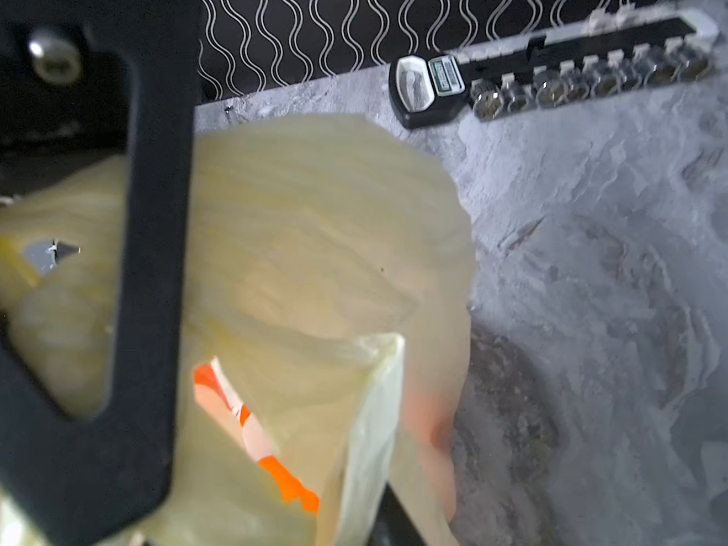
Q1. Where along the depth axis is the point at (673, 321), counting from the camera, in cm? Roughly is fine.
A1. About 34 cm

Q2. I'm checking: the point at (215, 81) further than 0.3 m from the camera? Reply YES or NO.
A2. YES

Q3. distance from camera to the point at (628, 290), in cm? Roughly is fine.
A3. About 35 cm

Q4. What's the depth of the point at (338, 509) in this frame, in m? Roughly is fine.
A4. About 0.08 m

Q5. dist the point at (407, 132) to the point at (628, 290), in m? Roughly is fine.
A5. About 0.26 m

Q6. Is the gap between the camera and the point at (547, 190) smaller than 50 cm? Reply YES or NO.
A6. YES

